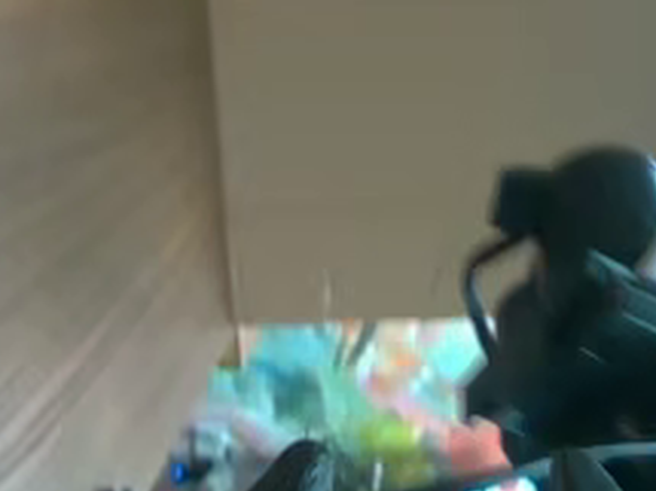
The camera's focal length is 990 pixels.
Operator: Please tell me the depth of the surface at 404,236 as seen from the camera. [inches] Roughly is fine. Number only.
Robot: 41
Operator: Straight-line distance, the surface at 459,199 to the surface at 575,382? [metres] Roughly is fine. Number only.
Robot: 0.76
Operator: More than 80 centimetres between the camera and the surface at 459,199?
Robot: Yep.
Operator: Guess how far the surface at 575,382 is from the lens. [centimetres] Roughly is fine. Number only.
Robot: 27
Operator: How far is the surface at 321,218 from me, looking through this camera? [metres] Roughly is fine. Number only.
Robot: 1.05
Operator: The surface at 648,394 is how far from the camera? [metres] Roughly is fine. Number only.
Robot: 0.26
